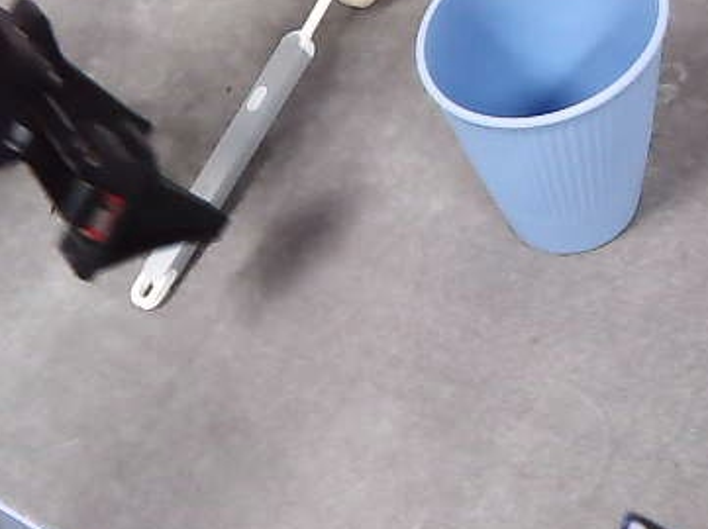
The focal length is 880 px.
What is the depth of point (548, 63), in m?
0.359
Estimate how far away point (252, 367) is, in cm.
41.7
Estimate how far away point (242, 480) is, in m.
0.396
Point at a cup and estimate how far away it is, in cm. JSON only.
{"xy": [540, 44], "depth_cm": 34.9}
